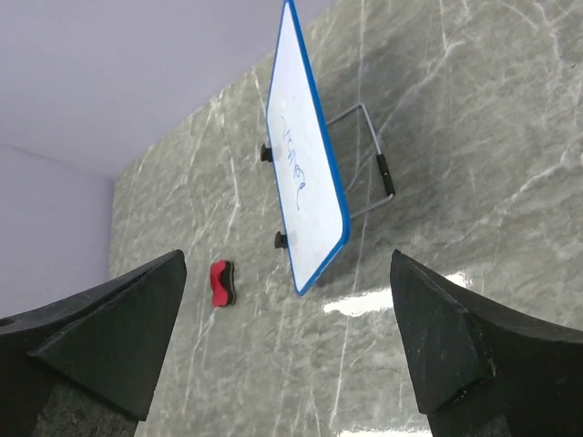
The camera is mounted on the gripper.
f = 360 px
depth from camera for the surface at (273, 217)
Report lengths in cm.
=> 55.1 cm
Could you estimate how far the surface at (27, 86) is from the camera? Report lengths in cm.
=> 66.1 cm
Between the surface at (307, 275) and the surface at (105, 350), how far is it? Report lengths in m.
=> 0.320 m
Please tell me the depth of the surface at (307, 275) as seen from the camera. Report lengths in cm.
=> 40.3 cm
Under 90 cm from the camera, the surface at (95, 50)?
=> yep
